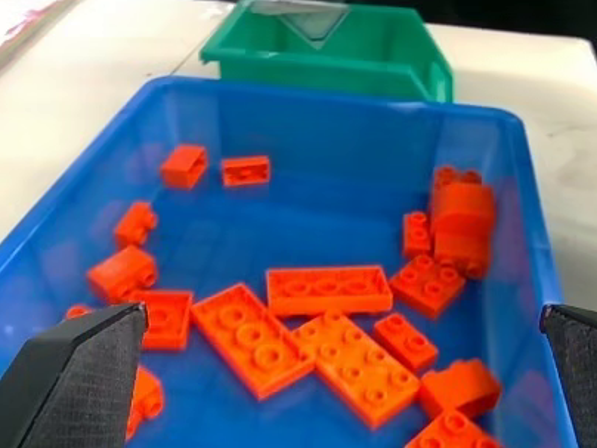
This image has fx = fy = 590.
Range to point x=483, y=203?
324 millimetres
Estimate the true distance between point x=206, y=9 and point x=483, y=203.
501 millimetres
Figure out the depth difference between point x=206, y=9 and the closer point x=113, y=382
626 millimetres
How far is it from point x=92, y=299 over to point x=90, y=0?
553 millimetres
